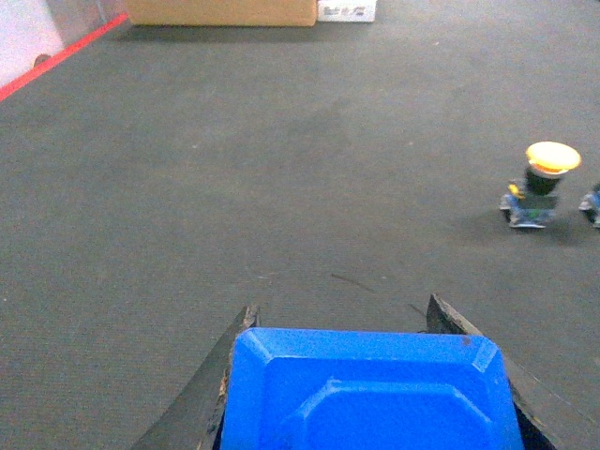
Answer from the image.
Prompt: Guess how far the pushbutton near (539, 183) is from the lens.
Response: 334 mm.

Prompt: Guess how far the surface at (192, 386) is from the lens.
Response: 67 mm.

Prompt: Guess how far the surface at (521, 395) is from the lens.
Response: 64 mm.

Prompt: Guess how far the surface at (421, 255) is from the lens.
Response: 348 mm.

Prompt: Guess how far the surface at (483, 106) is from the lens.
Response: 576 mm.

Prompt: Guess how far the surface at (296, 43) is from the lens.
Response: 804 mm.

